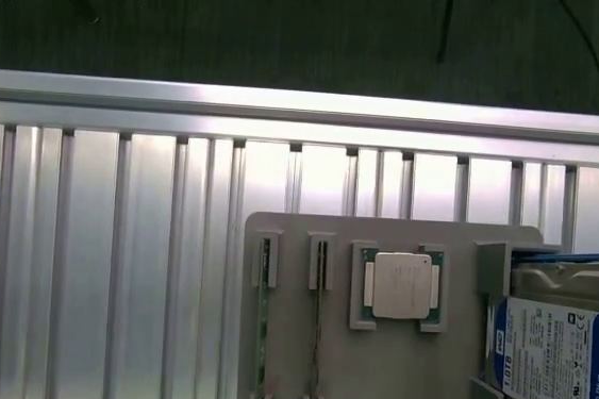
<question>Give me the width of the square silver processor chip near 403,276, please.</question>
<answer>1.5 in.</answer>
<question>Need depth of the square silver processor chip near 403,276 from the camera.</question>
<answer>10.8 in.</answer>
